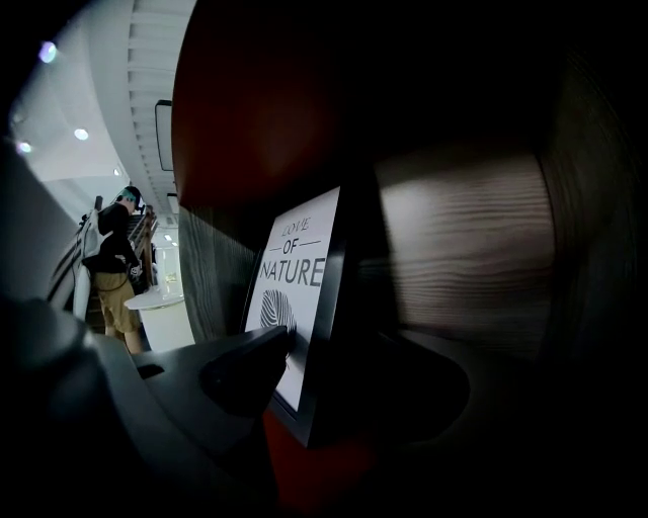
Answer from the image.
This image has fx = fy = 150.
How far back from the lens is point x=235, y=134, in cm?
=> Roughly 7.2 centimeters
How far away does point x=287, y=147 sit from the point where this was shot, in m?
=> Roughly 0.096 meters
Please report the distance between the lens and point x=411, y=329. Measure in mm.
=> Roughly 92 millimeters
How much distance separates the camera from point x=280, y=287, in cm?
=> Roughly 12.1 centimeters
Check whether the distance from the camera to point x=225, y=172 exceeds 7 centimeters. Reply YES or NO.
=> YES
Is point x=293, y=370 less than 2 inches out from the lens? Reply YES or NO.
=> NO
